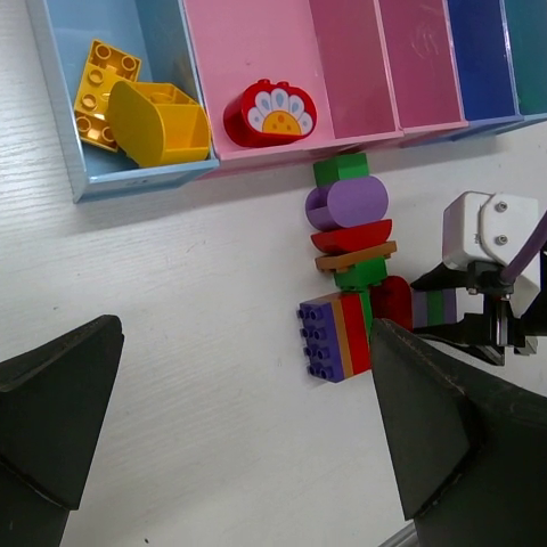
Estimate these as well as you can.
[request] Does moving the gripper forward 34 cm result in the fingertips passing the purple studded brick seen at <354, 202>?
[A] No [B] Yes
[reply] [B] Yes
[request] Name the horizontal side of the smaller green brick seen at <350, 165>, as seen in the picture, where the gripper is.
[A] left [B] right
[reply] [A] left
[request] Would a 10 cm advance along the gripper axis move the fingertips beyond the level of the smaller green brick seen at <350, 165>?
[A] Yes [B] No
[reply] [B] No
